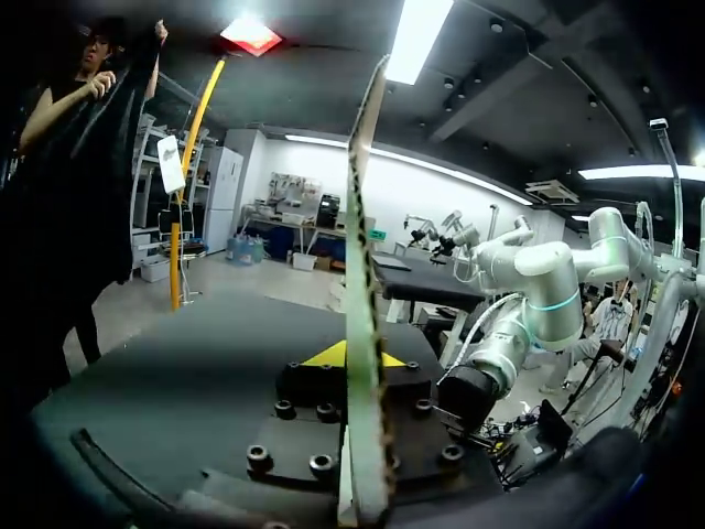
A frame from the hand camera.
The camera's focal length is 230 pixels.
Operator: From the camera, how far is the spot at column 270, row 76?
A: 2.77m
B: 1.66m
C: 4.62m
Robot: A
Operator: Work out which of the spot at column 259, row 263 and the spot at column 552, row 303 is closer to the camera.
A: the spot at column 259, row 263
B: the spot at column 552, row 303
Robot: B
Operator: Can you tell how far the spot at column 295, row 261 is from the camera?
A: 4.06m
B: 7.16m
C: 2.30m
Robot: A
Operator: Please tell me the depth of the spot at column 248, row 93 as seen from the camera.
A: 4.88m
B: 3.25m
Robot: B
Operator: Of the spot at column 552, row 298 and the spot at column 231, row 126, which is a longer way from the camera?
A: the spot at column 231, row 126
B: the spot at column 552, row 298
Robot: A
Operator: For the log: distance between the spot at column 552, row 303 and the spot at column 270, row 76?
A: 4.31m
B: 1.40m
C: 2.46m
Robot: A
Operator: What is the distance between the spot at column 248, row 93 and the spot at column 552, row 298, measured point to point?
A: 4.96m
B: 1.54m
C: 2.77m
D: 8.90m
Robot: A
